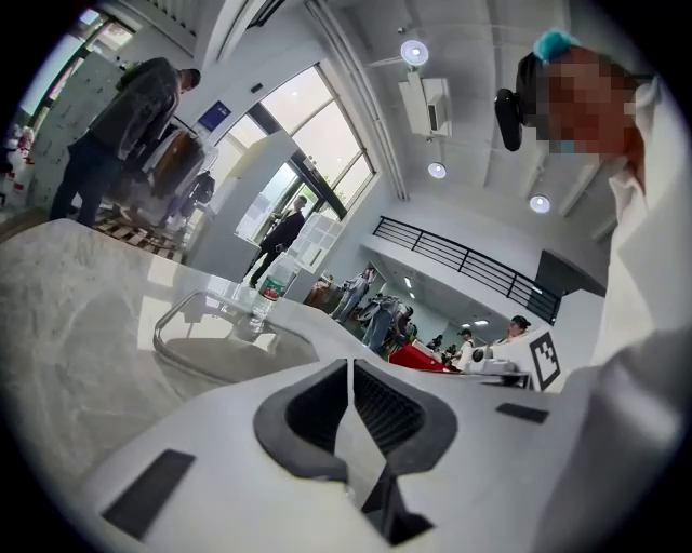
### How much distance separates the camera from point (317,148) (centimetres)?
That's 322.2 centimetres.

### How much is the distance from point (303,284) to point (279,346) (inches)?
Looks like 104.9 inches.

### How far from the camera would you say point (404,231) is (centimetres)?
I'd say 492.4 centimetres.

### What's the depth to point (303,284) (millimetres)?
2978 millimetres.

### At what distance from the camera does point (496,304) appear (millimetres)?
Looks like 3178 millimetres.

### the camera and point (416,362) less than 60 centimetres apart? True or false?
false

